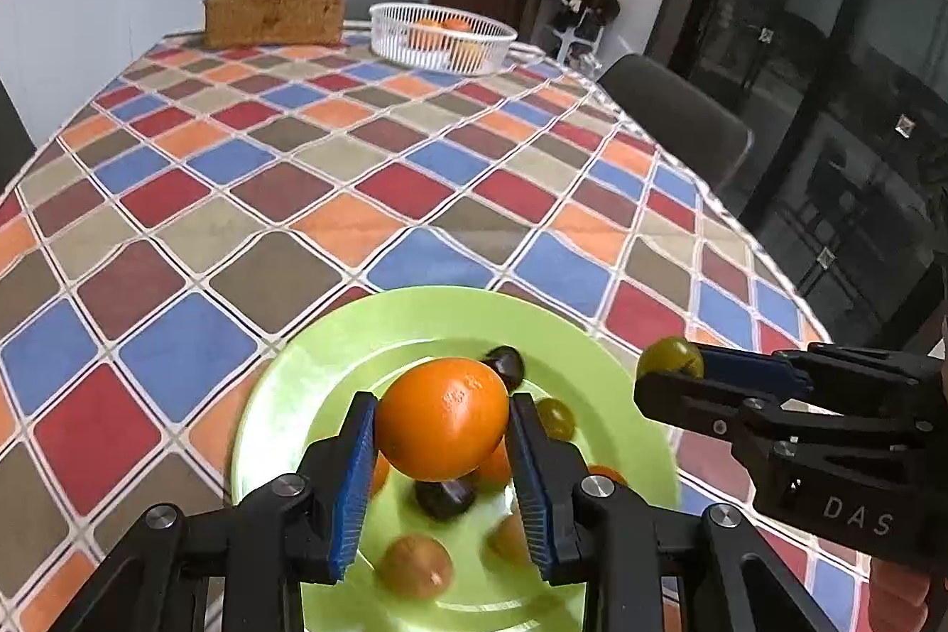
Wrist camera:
If your backpack had only a little room left, which would be easier to squeeze in: the large orange located at (440, 418) or the woven box located at (282, 14)?
the large orange
Which one would leave less free room on a small plate if set down on it, the woven box located at (282, 14) or the large orange located at (440, 418)?
the woven box
If you ran np.flipud on the photo, which side would the woven box located at (282, 14) appear on, left or right?
left
